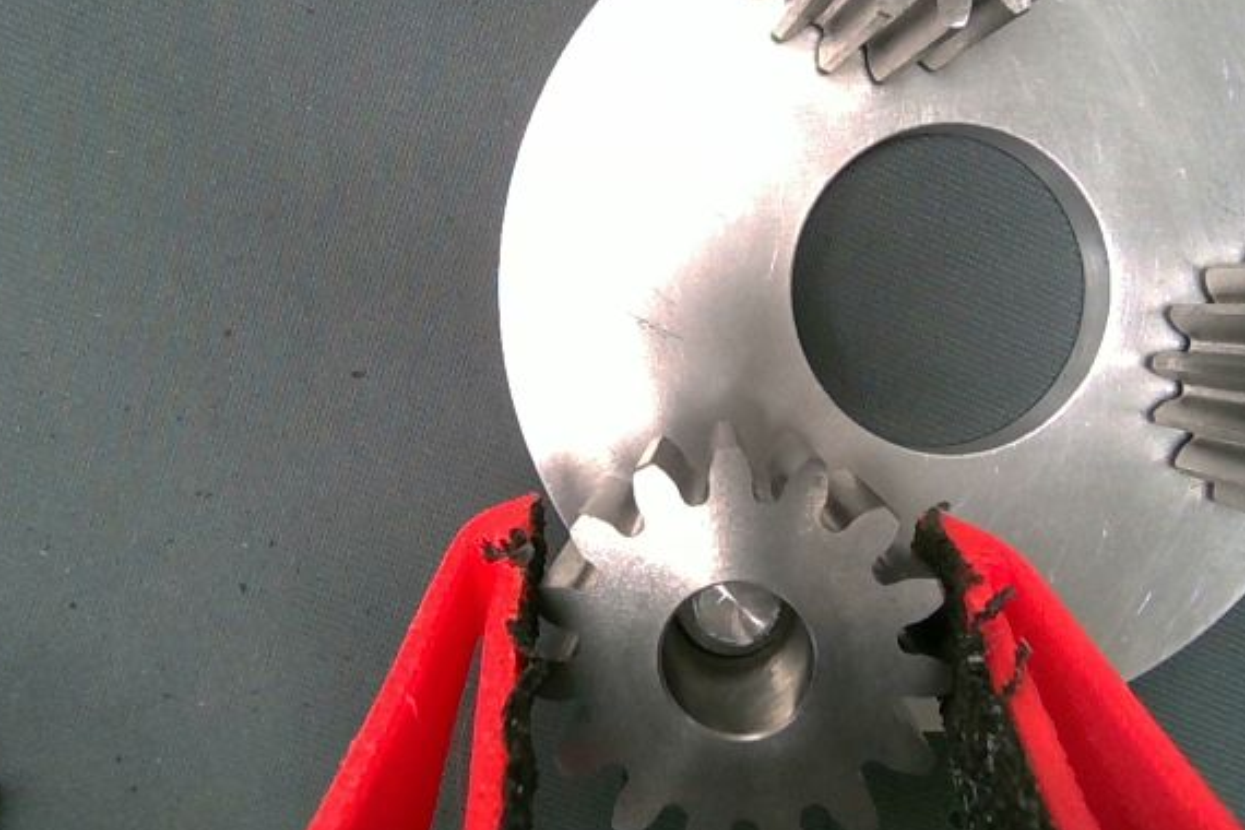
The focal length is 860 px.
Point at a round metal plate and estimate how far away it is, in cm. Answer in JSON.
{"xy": [1158, 90], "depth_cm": 13.0}
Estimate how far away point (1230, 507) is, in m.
0.126
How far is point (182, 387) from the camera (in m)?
0.129
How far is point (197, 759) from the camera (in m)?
0.131
